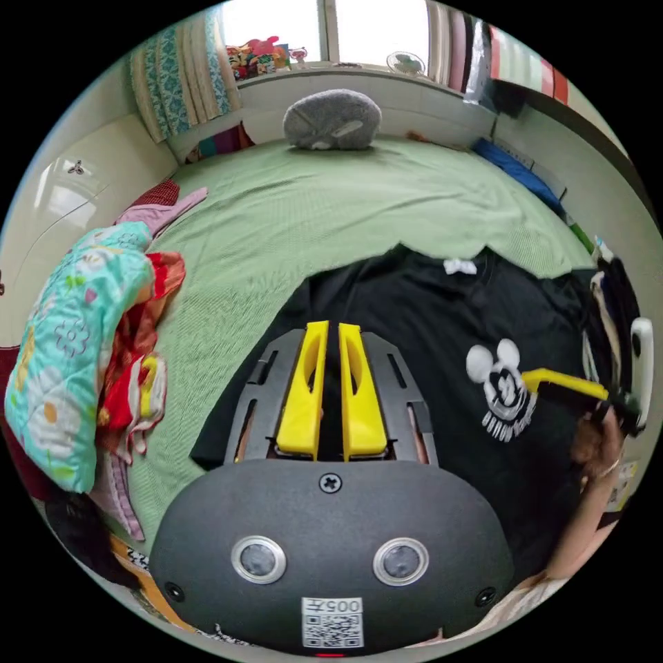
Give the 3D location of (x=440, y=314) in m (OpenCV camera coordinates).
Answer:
(0.159, -0.034, 0.268)

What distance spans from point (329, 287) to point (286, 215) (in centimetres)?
25.7

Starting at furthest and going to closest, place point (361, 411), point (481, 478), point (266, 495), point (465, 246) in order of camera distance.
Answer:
point (465, 246), point (481, 478), point (361, 411), point (266, 495)

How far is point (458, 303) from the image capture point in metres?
0.27

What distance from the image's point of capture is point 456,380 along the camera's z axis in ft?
0.78

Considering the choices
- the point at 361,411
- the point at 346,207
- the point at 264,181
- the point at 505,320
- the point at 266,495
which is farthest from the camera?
the point at 264,181

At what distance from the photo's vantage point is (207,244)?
15.20 inches

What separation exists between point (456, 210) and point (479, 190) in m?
0.32

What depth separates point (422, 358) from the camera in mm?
246

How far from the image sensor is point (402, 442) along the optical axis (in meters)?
0.06

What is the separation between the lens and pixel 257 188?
478 mm

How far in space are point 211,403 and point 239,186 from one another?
0.68 m

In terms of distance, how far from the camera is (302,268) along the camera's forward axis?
31.8 cm

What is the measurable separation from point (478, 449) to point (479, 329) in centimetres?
18.5

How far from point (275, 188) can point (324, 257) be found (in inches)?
14.56

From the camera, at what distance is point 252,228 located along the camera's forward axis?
1.279ft

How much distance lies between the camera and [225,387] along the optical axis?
0.23 m

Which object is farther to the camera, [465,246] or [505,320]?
[465,246]

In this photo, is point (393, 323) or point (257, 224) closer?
point (393, 323)

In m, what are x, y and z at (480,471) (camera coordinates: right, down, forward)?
(0.206, 0.190, 0.189)

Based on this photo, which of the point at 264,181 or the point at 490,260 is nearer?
the point at 490,260

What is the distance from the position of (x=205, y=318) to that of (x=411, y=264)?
36.6 centimetres

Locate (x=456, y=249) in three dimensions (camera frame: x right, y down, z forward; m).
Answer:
(0.249, -0.179, 0.331)
